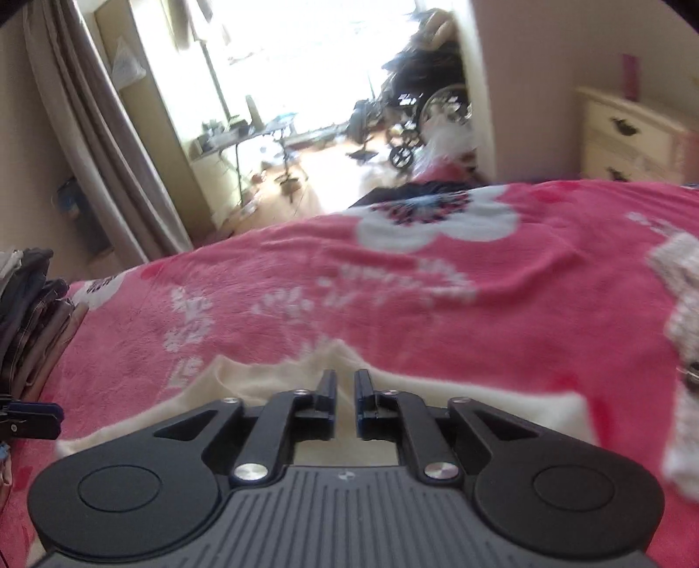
closest to cam between the surface at (430, 306) and the surface at (115, 147)? Answer in JSON.
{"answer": "surface at (430, 306)"}
Need the closer of the surface at (103, 104) and the surface at (260, 317) to the camera. Answer in JSON.
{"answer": "surface at (260, 317)"}
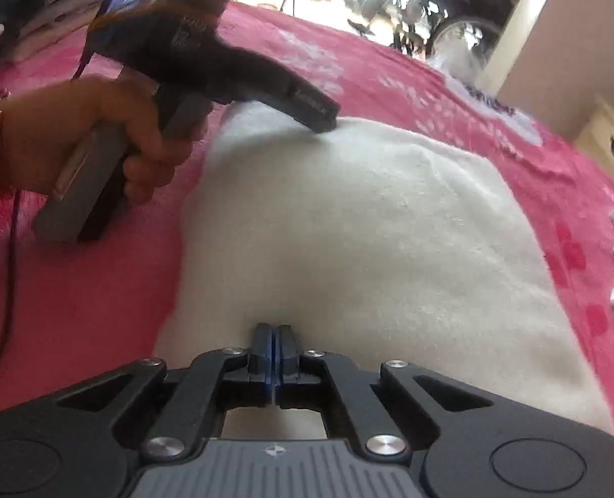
closest to cam between the surface at (527, 200) and the surface at (144, 326)? Answer in JSON.
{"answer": "surface at (144, 326)"}
Need the closer of the surface at (252, 145) and the surface at (51, 344) to the camera. Answer in JSON.
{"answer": "surface at (51, 344)"}
